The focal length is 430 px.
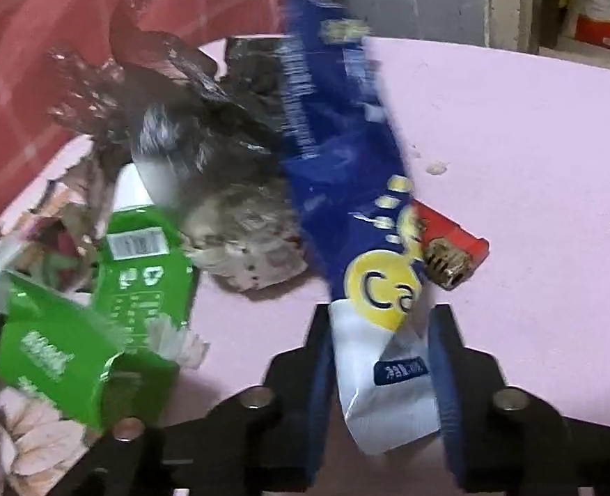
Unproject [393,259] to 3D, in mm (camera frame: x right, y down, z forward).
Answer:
(24, 3, 112)

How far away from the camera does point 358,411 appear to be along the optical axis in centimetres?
9.8

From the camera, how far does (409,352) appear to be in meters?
0.105

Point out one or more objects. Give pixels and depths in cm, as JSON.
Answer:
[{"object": "blue pouch", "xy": [343, 174], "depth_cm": 12.2}]

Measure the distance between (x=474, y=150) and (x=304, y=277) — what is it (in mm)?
95

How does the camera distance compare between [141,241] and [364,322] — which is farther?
[141,241]

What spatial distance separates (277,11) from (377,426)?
461 millimetres

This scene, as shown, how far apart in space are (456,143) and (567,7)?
1.359 m

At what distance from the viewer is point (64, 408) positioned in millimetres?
93

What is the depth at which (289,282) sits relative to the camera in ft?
0.512

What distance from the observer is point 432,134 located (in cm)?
19.2

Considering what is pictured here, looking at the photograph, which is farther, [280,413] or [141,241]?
[141,241]

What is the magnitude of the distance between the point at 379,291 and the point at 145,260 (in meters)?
0.107

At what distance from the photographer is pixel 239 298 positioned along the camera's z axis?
157mm

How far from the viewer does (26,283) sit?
10.5 cm

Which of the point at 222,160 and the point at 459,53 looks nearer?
the point at 222,160

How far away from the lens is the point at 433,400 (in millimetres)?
105

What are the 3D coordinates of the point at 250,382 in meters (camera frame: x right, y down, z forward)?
(-0.019, 0.044, 0.134)
